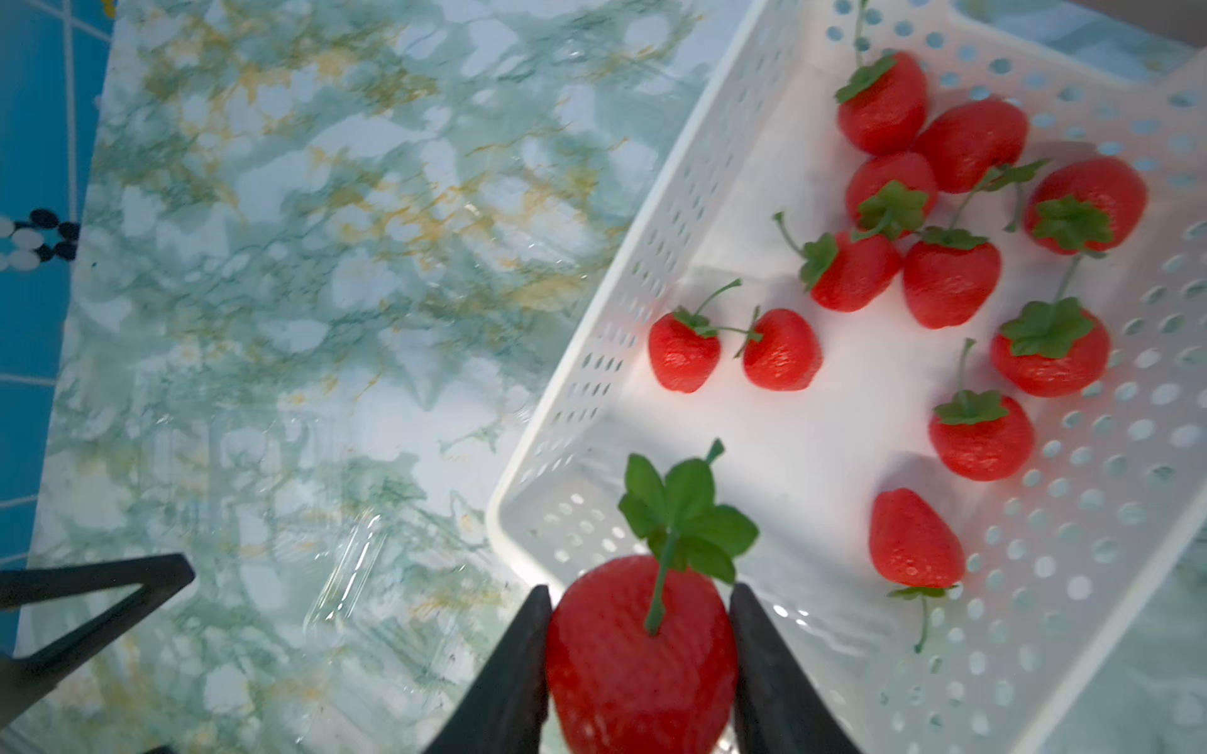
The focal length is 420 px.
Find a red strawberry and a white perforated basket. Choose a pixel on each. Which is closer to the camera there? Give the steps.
Red strawberry: pixel (974, 137), depth ≈ 19.2 cm
White perforated basket: pixel (1075, 535), depth ≈ 16.1 cm
Comparison: 16.1 < 19.2
Closer to the camera: white perforated basket
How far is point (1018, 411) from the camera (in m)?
0.191
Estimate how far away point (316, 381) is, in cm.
30.8
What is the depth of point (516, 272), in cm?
27.5
